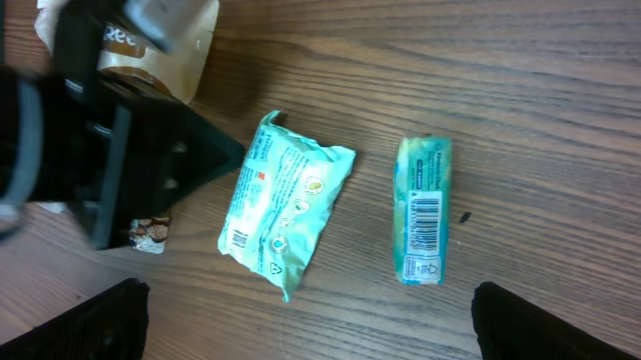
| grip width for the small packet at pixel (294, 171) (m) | 0.068 |
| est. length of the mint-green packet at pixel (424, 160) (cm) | 7.3 |
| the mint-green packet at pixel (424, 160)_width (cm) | 2.6 |
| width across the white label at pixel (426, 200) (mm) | 16 |
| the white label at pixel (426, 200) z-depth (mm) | 159 |
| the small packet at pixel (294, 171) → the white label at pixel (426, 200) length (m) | 0.084 |
